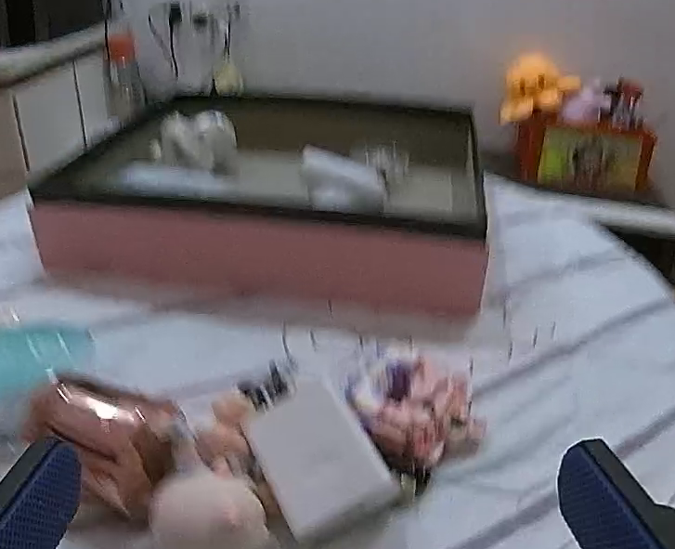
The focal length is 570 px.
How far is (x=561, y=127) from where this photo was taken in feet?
3.921

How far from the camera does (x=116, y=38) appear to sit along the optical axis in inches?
52.86

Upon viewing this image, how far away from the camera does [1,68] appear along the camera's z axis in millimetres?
985

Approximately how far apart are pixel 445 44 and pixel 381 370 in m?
1.294

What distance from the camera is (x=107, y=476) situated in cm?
17.2

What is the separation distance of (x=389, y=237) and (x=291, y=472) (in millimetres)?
139

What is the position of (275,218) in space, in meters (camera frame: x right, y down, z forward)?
(-0.032, -0.029, 0.292)

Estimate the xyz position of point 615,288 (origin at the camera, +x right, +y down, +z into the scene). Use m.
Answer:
(0.171, 0.008, 0.323)

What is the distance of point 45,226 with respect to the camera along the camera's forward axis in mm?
323

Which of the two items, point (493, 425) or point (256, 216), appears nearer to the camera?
point (493, 425)

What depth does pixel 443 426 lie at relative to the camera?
213mm

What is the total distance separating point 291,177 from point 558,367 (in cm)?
26.4

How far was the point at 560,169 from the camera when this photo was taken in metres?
1.250

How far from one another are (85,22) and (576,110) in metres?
1.229

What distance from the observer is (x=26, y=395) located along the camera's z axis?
0.656ft

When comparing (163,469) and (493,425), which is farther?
(493,425)

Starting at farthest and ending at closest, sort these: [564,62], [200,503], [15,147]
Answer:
[564,62]
[15,147]
[200,503]

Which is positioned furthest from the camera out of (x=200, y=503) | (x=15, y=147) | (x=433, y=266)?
(x=15, y=147)

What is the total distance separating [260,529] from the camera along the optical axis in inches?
6.50

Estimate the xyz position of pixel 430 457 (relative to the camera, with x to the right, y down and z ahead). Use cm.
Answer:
(3.6, 6.9, 20.8)

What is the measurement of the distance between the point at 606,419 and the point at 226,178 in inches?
12.92

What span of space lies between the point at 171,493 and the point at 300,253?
16.1 cm

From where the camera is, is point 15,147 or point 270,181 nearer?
point 270,181
